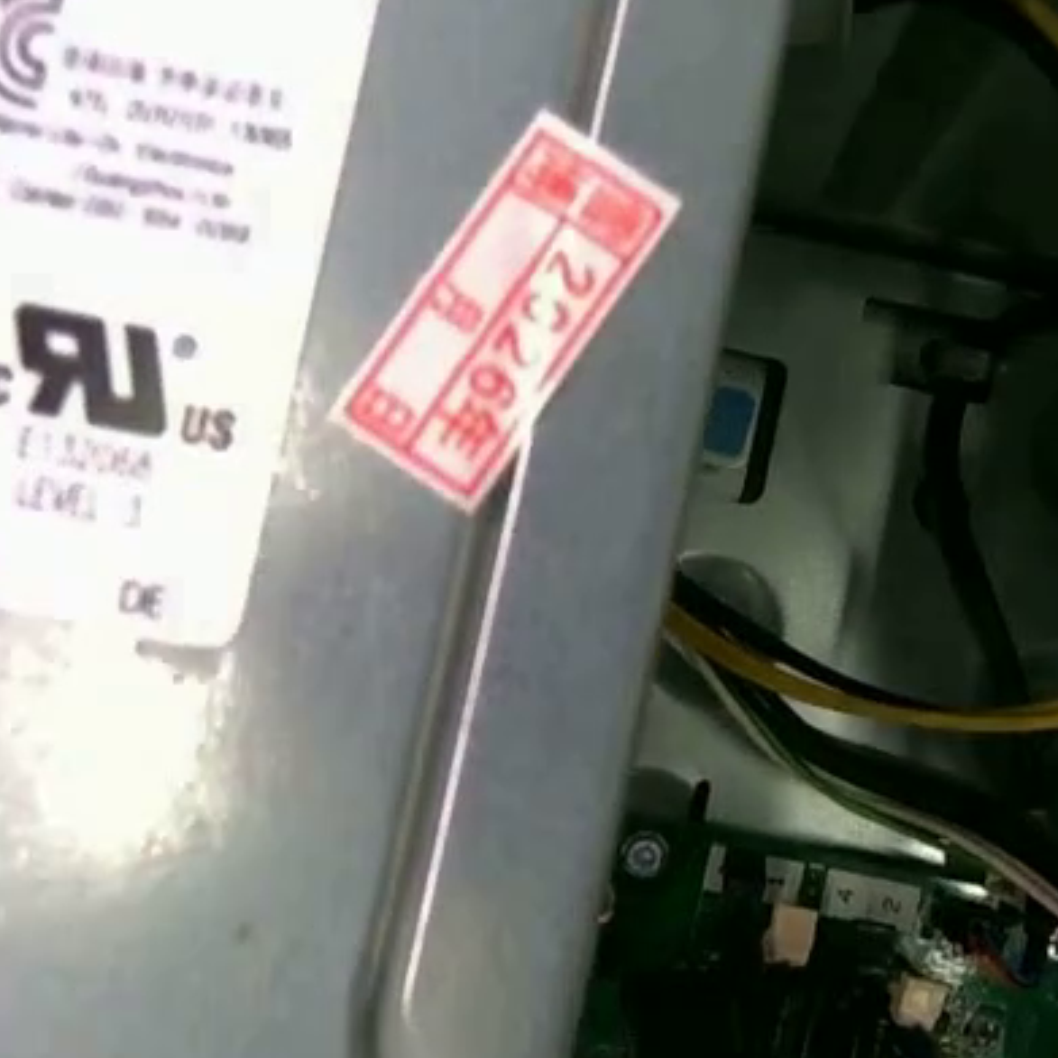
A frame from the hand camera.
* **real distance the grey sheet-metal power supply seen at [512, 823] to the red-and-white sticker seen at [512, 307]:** 2.0 cm
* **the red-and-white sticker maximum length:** 1.5 cm
